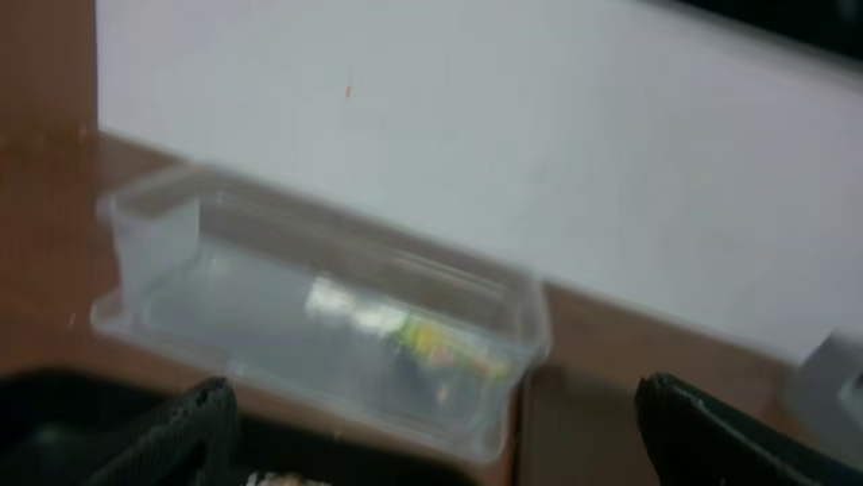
<question>Tell me if the black tray located at (x=61, y=404) is further right than the fingers. (Y/N)</question>
<answer>N</answer>
<question>how far forward must the claw go to be level with the black tray located at (x=61, y=404)</question>
<answer>111 mm in the pointing direction.</answer>
